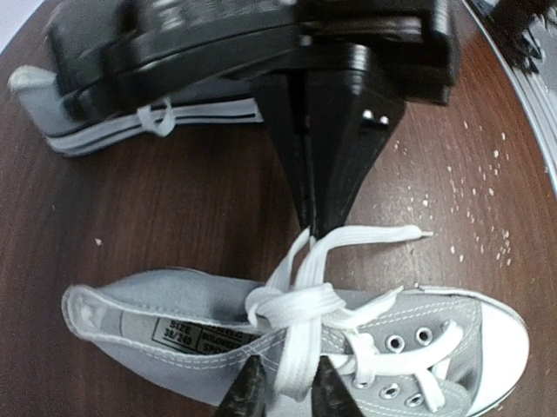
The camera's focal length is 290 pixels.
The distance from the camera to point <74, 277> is 6.2 inches.
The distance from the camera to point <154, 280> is 4.6 inches.
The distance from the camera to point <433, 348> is 4.2 inches.
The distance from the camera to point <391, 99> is 4.3 inches.
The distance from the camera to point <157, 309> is 4.2 inches.
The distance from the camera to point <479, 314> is 5.2 inches.
